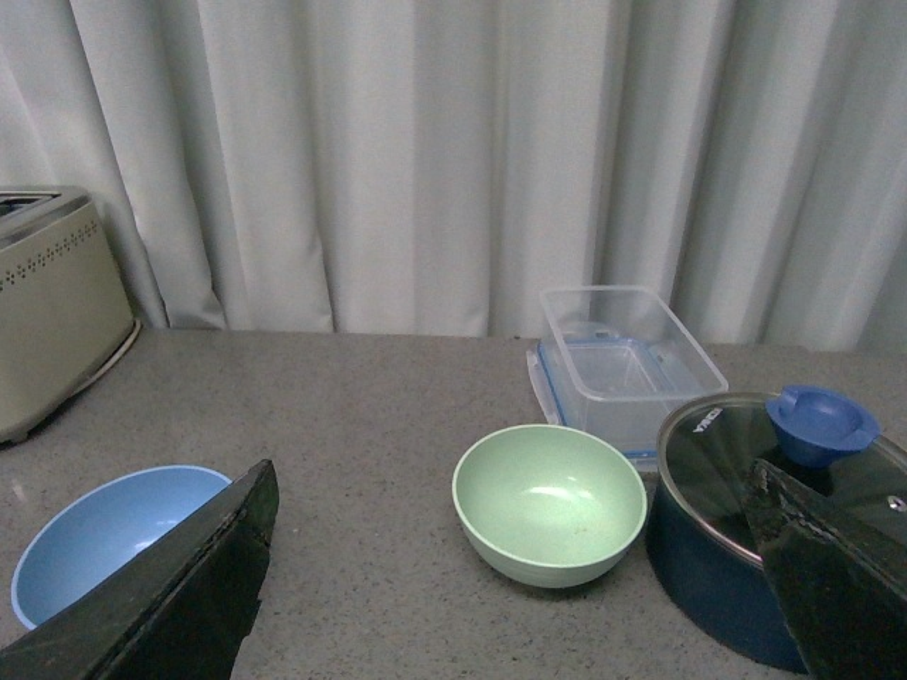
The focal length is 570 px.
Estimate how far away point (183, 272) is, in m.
0.644
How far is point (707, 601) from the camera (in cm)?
34.5
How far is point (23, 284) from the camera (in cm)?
50.6
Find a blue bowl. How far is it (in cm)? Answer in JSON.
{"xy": [128, 513], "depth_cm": 40.5}
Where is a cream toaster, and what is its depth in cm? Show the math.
Pixel: (67, 319)
Edge pixels: (69, 187), (69, 395)
Size in pixels = 395 - 187 = 208 px
Physical size ≈ 21.7 cm
Depth = focal length × physical size / size in pixels = 570 × 21.7 / 208 = 59.5 cm
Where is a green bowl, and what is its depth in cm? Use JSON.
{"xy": [549, 499], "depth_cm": 44.1}
